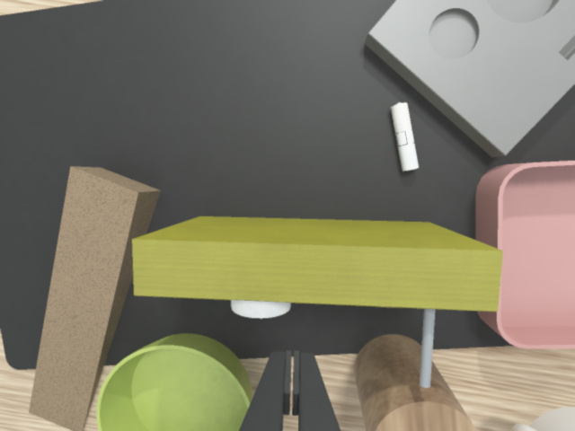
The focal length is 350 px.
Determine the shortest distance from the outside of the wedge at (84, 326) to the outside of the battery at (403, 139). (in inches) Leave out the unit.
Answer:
6.8
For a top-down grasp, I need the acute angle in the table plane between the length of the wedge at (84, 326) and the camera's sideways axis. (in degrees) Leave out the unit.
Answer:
69
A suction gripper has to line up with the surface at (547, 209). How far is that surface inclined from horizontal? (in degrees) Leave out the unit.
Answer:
0
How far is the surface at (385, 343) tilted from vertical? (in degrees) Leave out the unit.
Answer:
0
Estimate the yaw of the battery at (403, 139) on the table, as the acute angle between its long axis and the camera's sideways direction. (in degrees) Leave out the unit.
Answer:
78
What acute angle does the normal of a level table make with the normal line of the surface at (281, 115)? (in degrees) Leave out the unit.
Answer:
0
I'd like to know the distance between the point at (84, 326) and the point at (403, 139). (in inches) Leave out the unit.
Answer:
10.4
